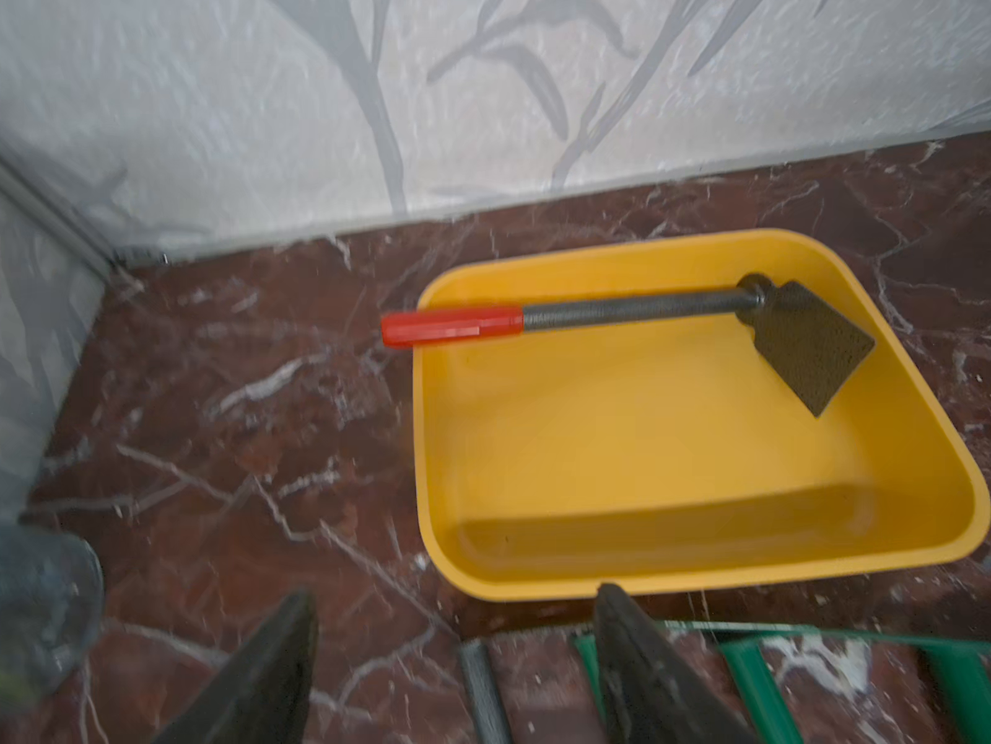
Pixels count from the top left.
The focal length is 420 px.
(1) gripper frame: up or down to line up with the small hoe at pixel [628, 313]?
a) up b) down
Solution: b)
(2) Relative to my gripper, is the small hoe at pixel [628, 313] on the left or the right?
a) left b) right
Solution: b)
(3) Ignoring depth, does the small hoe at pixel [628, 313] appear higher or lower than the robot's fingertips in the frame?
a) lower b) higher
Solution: b)
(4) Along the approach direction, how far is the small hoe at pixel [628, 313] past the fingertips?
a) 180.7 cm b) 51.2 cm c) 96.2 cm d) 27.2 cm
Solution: d)
